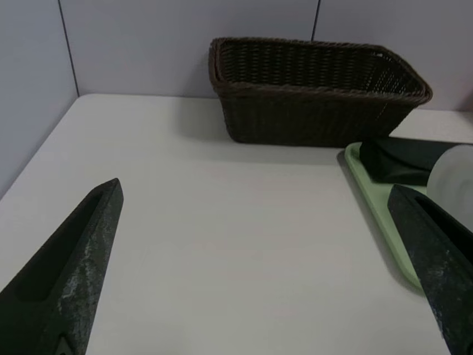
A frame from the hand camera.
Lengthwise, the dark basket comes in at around 27.1 cm.
